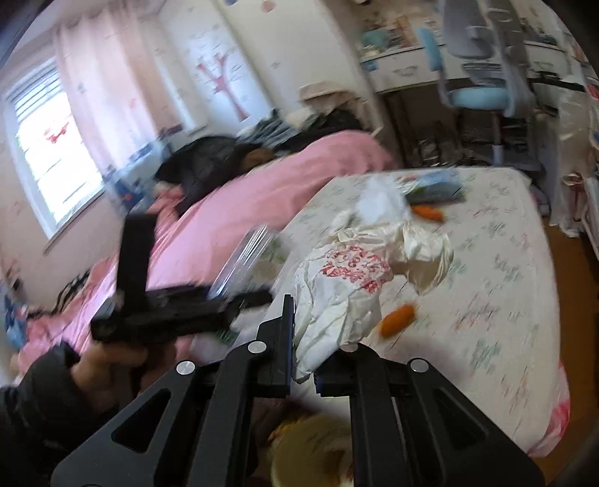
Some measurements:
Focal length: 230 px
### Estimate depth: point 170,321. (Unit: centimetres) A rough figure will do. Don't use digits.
fourteen centimetres

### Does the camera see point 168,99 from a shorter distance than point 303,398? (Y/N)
N

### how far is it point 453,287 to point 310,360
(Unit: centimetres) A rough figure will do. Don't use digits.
twenty-three centimetres

